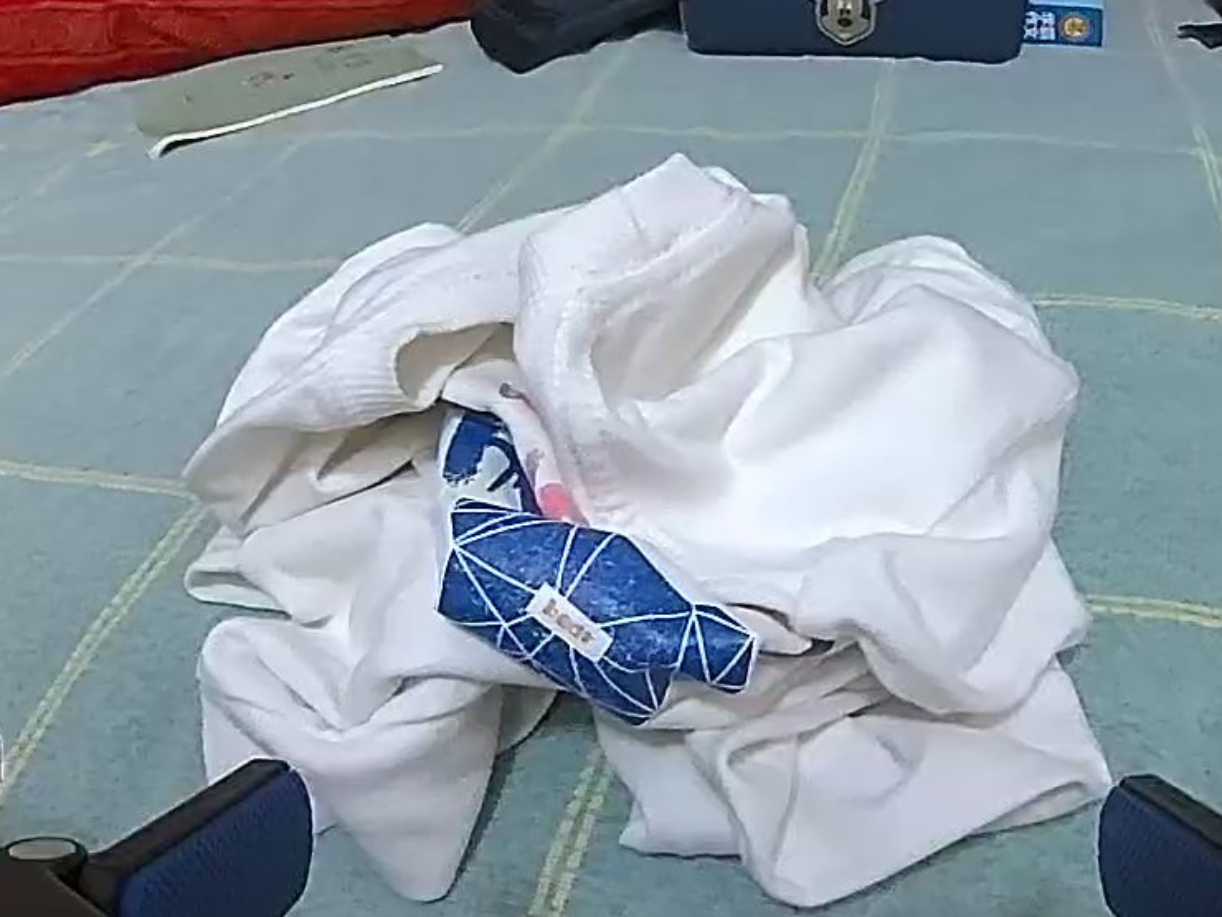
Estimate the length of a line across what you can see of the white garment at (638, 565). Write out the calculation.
Real size ≈ 13.9 cm
Opposite edges: (607, 192), (663, 855)
Apparent size = √((663 - 607)² + (855 - 192)²) = 665 px
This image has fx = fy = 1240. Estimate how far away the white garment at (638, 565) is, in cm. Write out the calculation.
Distance from the camera = focal length · real size / apparent size = 1240 · 13.9 / 665 = 25.9 cm
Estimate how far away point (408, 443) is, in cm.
26.9
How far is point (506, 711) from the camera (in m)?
0.277
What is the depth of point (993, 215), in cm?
48.0
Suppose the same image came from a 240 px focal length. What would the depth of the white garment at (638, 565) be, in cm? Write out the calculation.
Distance from the camera = focal length · real size / apparent size = 240 · 13.9 / 665 = 5.0 cm
